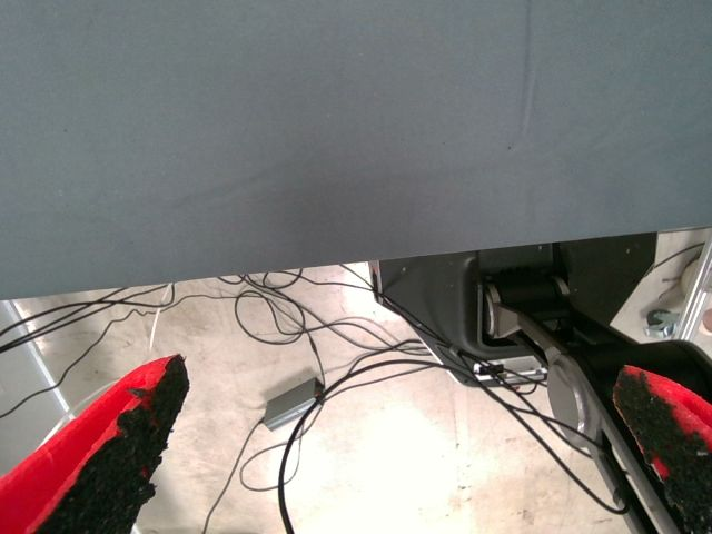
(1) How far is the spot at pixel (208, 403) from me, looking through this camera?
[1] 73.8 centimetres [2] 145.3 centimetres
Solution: [2]
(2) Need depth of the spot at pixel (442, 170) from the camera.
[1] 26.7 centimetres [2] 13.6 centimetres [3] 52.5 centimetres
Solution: [1]
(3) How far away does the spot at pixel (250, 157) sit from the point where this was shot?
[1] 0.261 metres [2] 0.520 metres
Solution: [1]
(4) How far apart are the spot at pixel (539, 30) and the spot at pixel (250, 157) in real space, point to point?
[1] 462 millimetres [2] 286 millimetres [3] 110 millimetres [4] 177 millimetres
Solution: [4]
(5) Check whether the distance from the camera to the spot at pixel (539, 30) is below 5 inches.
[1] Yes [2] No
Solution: [2]
